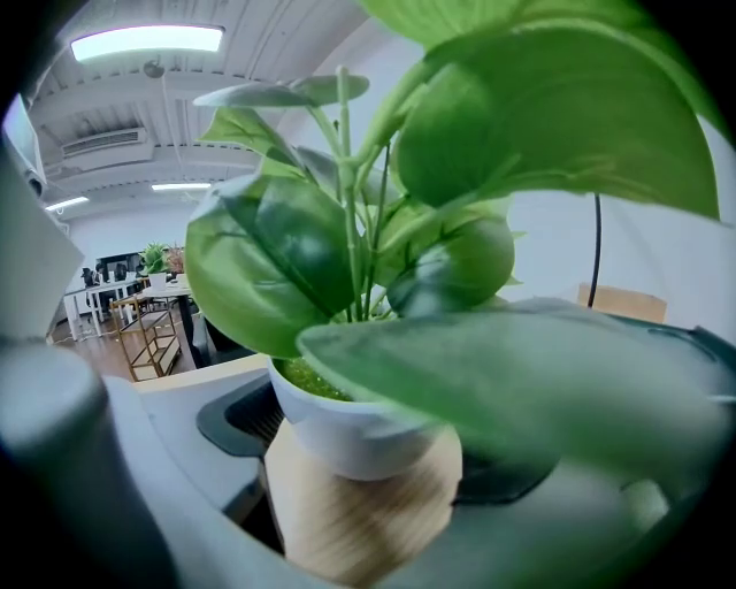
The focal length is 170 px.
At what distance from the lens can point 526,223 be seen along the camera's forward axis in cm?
38.7

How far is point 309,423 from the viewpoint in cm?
7.4

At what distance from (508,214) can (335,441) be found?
0.641 m

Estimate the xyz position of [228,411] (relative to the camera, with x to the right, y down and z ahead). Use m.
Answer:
(-0.067, 0.057, 0.060)

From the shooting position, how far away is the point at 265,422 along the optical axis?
0.084m

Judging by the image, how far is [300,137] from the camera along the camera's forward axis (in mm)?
1260

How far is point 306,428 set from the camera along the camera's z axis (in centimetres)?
7.7

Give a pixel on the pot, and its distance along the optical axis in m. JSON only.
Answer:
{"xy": [352, 433], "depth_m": 0.070}

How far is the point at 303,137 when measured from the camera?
1.222 m

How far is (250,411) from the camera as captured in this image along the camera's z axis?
7.4 cm

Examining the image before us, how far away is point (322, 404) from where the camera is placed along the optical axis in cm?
6.7

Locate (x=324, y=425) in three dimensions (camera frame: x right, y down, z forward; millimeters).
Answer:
(-21, 65, 71)

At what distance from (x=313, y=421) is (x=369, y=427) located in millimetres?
28
